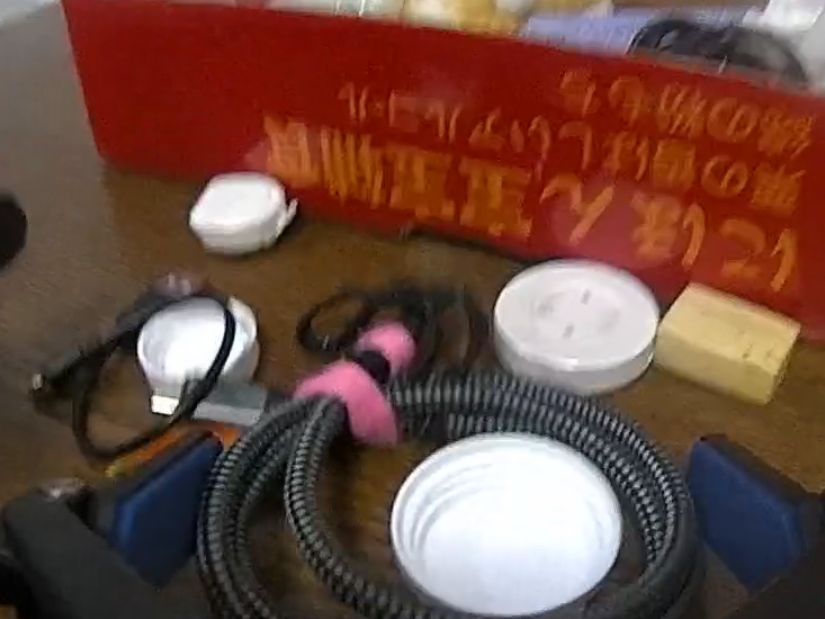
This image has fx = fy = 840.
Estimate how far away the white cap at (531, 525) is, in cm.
13.9
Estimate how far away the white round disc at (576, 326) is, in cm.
21.0
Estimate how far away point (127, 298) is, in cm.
23.0
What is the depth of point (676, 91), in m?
0.18
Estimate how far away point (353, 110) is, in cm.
22.7
